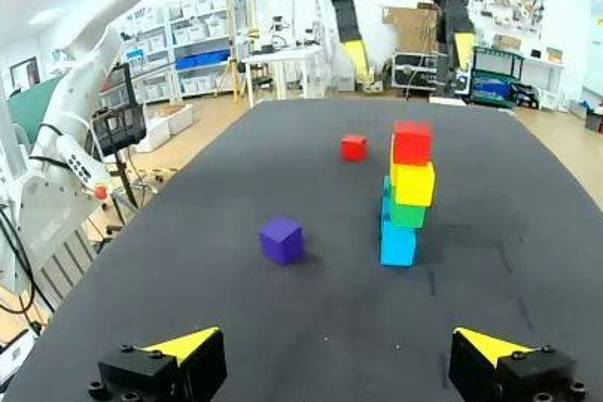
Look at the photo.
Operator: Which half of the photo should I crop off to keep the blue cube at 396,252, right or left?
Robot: left
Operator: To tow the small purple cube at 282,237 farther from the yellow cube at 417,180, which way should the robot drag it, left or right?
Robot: left
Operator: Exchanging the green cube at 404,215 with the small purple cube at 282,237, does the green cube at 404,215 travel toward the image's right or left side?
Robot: left
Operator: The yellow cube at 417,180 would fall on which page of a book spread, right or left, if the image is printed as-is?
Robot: right
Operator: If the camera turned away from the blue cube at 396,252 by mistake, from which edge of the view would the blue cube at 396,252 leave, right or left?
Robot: right
